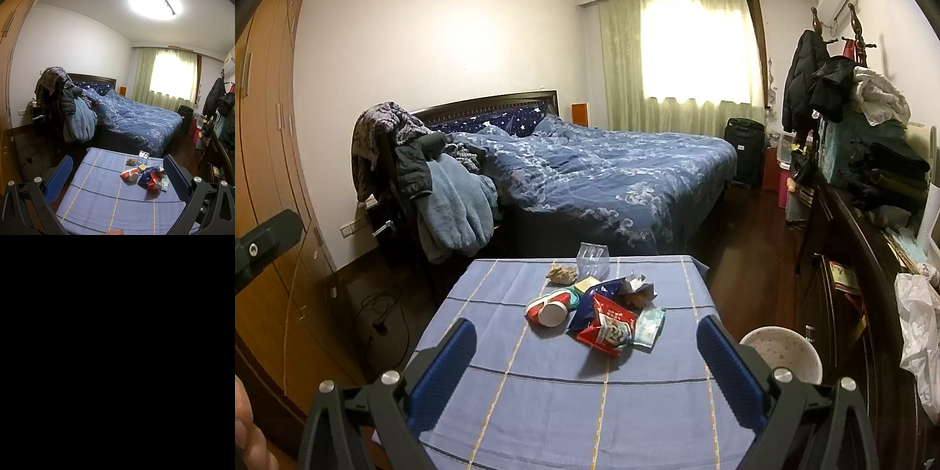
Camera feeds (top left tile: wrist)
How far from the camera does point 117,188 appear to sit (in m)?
0.408

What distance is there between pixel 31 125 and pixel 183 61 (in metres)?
4.191

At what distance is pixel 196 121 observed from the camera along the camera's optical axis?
2.274 meters

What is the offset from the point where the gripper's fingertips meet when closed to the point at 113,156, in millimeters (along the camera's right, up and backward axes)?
(-28, -192, -522)

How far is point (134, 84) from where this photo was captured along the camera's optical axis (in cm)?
372.6

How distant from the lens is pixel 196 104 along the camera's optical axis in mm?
2602

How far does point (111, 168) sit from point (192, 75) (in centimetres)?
333.5

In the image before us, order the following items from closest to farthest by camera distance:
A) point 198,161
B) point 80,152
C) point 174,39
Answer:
point 80,152 < point 198,161 < point 174,39

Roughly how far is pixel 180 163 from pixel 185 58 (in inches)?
116.26

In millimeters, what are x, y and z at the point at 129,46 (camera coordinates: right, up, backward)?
(445, 2587, -3389)

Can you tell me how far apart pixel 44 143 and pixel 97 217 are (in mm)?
1514

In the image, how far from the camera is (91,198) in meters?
0.333

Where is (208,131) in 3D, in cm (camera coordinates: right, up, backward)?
(158.4, -20.8, -144.2)

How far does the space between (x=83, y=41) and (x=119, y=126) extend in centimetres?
235.0

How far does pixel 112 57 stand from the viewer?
296.9 cm

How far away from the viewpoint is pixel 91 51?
7.767 feet

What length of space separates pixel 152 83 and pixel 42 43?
127.60 inches

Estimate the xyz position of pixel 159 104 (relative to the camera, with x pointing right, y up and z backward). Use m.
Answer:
(1.332, 0.414, -3.315)

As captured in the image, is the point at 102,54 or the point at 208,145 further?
the point at 102,54

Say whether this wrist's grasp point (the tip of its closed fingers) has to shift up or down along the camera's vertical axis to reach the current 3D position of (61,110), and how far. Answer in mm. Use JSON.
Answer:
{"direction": "up", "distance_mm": 103}

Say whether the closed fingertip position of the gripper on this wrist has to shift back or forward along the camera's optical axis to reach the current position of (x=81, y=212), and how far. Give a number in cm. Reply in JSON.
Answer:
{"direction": "forward", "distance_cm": 13.6}

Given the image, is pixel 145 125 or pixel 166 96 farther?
pixel 166 96

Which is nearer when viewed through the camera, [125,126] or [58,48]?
[125,126]

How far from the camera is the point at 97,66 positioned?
2.672m

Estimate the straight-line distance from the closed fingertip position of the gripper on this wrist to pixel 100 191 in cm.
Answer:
36.9

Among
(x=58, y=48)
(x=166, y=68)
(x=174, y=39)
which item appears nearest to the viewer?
(x=58, y=48)

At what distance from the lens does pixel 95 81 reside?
2670 millimetres
